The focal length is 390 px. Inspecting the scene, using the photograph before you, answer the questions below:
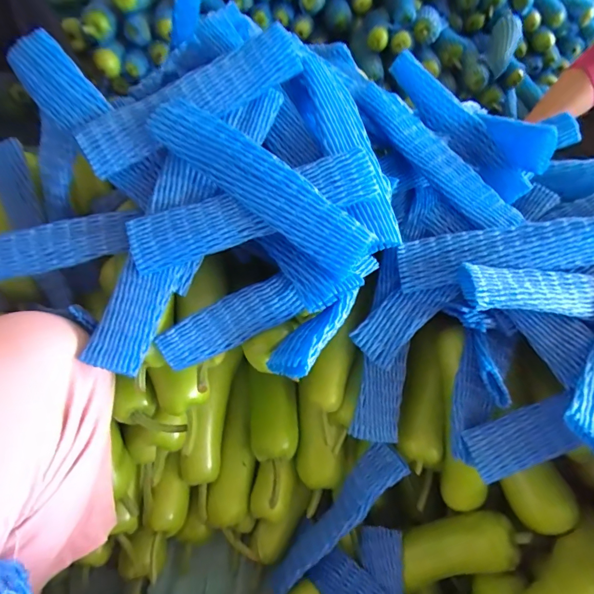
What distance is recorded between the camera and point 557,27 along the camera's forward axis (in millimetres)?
1255

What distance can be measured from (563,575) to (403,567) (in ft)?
0.57

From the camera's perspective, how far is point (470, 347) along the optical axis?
17.19 inches

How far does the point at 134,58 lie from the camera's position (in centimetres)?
97.1

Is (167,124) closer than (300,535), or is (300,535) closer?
(167,124)

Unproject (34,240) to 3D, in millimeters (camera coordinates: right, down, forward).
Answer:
(-265, -57, 395)

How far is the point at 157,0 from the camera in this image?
36.48 inches

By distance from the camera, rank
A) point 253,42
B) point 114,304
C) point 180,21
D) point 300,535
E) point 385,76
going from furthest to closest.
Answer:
point 385,76
point 300,535
point 180,21
point 253,42
point 114,304

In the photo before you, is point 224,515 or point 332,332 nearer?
point 332,332

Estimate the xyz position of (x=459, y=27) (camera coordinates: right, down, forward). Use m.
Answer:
(0.504, -0.835, 1.213)

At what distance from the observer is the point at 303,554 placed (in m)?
0.50

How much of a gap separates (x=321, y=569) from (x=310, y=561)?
0.104 ft

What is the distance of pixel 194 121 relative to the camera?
0.37 metres

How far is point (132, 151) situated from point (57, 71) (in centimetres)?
10.5

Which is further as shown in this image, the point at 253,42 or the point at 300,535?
the point at 300,535

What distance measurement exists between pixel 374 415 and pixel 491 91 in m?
1.08

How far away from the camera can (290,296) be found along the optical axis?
394 mm

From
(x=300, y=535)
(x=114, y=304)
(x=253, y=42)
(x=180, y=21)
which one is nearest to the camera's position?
(x=114, y=304)

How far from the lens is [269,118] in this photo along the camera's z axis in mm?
424

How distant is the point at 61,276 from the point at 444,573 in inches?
23.60

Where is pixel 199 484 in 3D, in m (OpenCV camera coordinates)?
(-0.129, 0.250, 0.522)

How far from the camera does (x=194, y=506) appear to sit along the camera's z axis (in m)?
0.53

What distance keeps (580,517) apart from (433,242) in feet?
1.17
